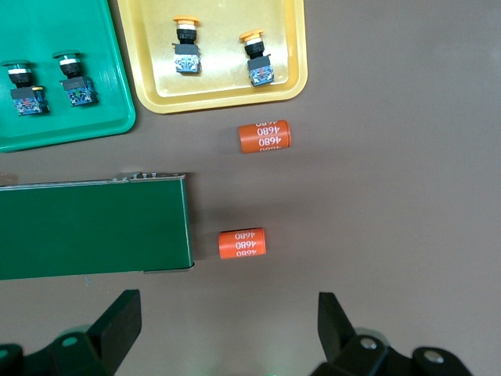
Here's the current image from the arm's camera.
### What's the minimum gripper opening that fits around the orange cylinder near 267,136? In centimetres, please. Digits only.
4.5

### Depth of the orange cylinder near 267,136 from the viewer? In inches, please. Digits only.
18.9

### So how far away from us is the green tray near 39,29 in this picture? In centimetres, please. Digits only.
45.7

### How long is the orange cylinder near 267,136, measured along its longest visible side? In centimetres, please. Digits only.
7.8

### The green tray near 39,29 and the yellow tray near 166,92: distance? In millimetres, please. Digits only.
206

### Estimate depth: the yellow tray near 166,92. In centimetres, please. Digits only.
49.0

